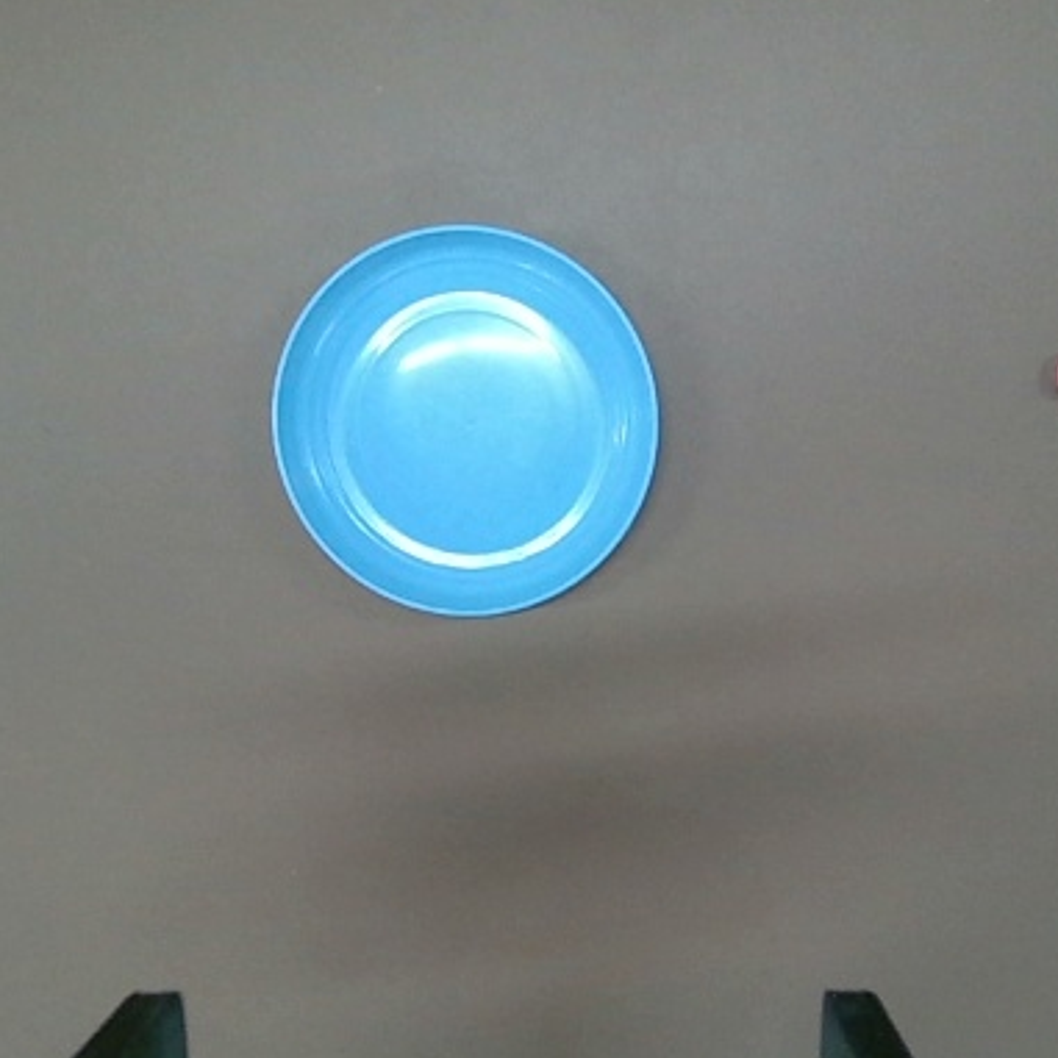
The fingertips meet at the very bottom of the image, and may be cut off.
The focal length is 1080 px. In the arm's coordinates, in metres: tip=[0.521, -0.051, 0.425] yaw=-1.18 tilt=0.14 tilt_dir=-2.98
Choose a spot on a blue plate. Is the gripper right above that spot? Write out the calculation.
Blue plate: pixel (467, 423)
Where the gripper would land: (579, 553)
Offset right in the image ≈ -0.057 m
Offset up in the image ≈ 0.068 m
Image right, in the arm's axes = (cos(yaw), sin(yaw)) = (cos(-1.18), sin(-1.18)) = (0.381, -0.925)
Image up, in the arm's axes = (-sin(yaw), cos(yaw)) = (0.925, 0.381)
Move = offset right * image right + offset up * image up = -0.057 * (0.381, -0.925) + 0.068 * (0.925, 0.381) = (0.041, 0.079) m
New position = tip + move = (0.521, -0.051) + (0.041, 0.079) = (0.562, 0.028) m
Length of the move = sqrt(0.041^2 + 0.079^2) = 0.089 m
Lined up (within 0.02 m)? 0.089 >= 0.02, so no
